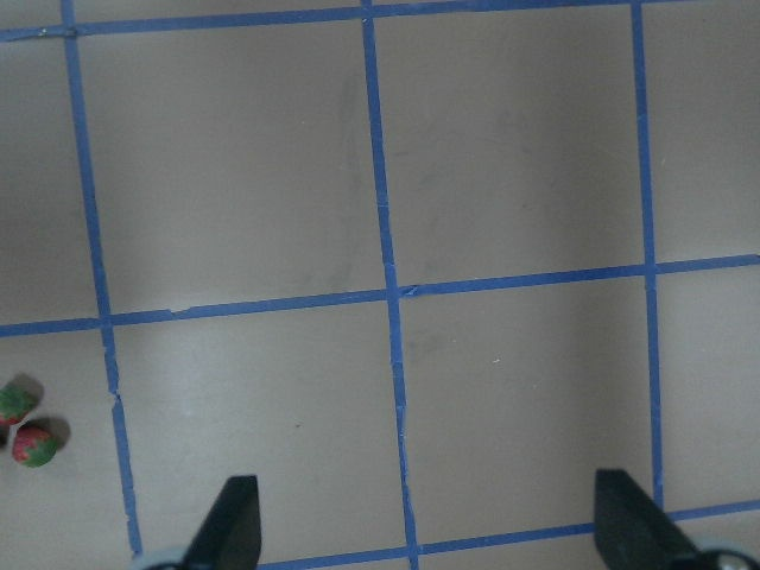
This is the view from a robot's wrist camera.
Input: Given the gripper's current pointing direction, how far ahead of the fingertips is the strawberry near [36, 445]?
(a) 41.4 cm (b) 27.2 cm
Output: b
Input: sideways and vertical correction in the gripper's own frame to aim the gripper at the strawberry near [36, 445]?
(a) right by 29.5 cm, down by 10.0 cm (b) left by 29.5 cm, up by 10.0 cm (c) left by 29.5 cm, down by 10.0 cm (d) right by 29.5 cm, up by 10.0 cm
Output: c
